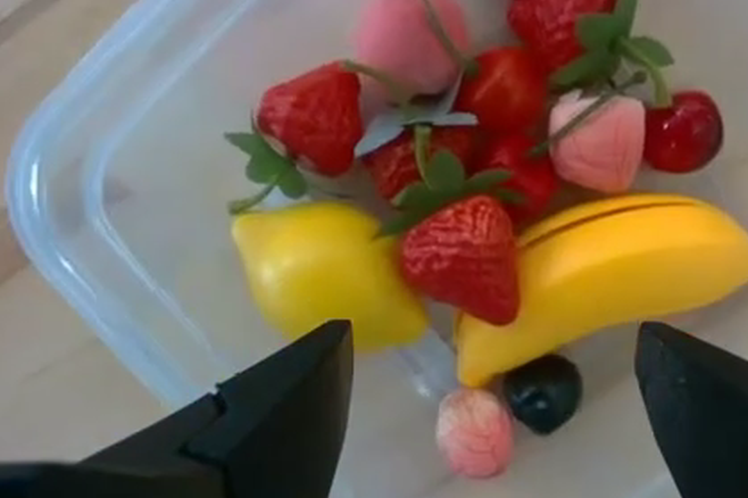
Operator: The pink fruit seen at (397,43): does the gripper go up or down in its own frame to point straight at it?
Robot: Move up.
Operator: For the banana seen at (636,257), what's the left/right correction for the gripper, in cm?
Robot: 4.3 cm to the right, more or less.
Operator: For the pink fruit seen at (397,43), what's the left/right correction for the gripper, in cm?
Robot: 2.4 cm to the left, more or less.
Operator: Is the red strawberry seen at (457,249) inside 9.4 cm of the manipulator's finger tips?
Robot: yes
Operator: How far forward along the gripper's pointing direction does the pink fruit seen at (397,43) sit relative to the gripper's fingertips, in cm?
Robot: Estimated 8.2 cm.
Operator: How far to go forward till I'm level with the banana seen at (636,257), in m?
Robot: Close to 0.053 m.
